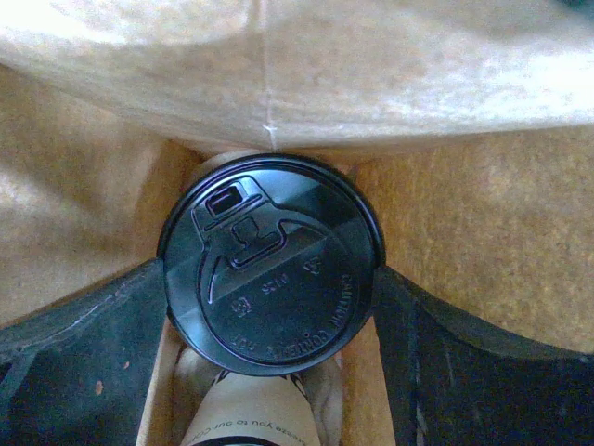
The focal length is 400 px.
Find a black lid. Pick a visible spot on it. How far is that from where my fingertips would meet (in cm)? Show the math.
Where the fingertips would meet: at (269, 269), depth ≈ 14.9 cm
Black lid: at (271, 251), depth ≈ 14.0 cm
Ahead = object depth - fingertip depth = 14.0 - 14.9 = -0.9 cm
Right of the fingertips ≈ 0.1 cm
Down from the fingertips ≈ -0.7 cm
Distance = sqrt(ahead^2 + right^2 + down^2) = sqrt((-0.9)^2 + 0.1^2 + (-0.7)^2) = 1.1 cm
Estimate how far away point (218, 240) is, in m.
0.139
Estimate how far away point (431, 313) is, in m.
0.091
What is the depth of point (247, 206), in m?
0.138
